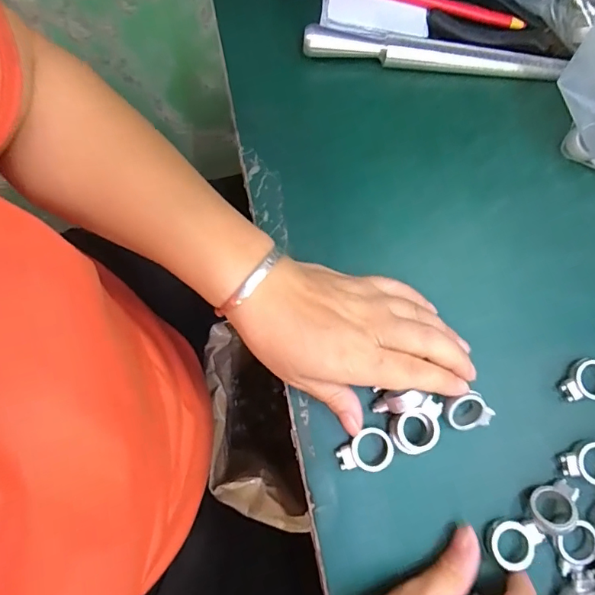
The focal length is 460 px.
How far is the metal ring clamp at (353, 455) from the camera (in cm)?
29.0
